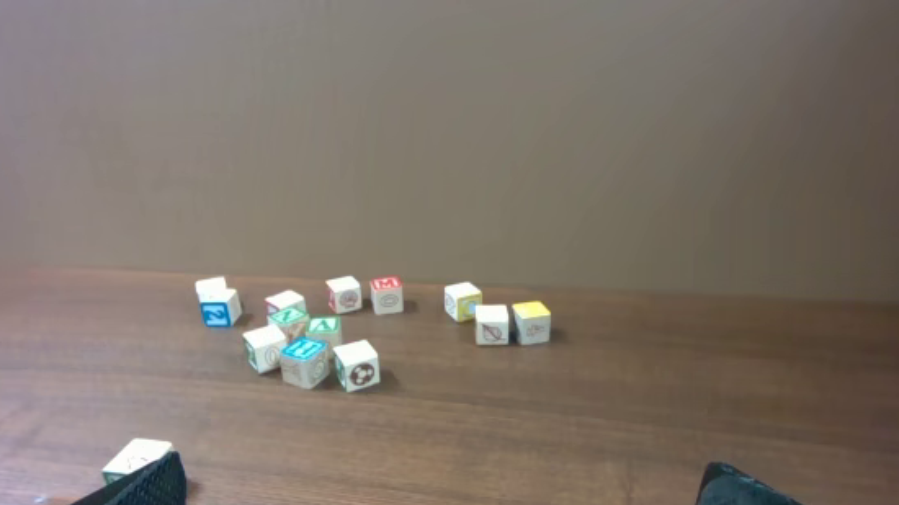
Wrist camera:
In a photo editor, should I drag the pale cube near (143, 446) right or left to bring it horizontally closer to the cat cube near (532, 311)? right
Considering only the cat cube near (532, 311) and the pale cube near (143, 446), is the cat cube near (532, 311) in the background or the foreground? the background
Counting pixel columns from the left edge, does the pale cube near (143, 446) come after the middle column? no
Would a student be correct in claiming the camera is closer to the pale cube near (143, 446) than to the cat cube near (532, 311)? yes
